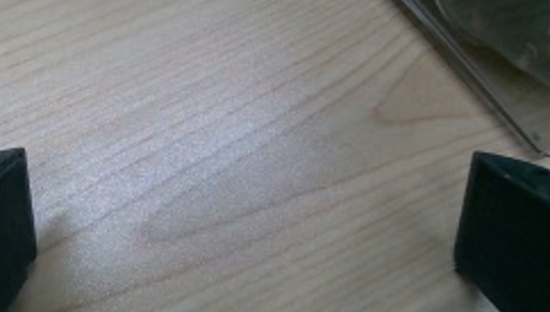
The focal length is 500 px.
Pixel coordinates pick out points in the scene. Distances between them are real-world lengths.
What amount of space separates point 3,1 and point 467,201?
0.145 meters

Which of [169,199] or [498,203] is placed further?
[169,199]

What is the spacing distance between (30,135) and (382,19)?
11.9 centimetres

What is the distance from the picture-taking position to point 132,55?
148 millimetres

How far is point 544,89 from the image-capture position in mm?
165

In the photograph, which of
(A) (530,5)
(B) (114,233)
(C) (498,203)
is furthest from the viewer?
(A) (530,5)

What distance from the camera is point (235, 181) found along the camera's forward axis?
0.454 ft

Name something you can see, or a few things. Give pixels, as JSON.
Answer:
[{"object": "clear plastic box", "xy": [455, 21]}]

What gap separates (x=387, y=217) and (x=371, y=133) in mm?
26

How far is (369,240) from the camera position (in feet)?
0.456

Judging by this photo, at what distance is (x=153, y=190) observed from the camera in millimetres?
133

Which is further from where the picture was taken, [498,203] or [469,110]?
[469,110]

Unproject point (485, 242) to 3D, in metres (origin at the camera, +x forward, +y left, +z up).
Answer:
(0.103, -0.040, -0.017)

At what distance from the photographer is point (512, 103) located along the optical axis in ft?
0.532

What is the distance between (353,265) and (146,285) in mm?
54

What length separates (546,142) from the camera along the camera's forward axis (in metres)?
0.159

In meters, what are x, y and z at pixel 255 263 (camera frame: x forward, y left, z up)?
(0.131, 0.006, -0.028)

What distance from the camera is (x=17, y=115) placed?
0.134 m
